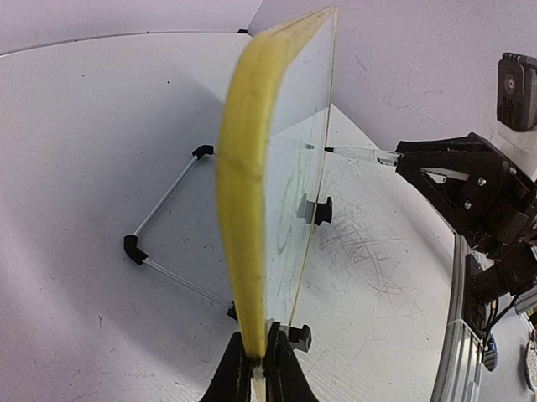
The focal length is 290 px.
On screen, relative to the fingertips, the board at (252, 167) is higher.
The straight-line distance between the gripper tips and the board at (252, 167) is 7.8cm.
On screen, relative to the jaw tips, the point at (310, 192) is higher.
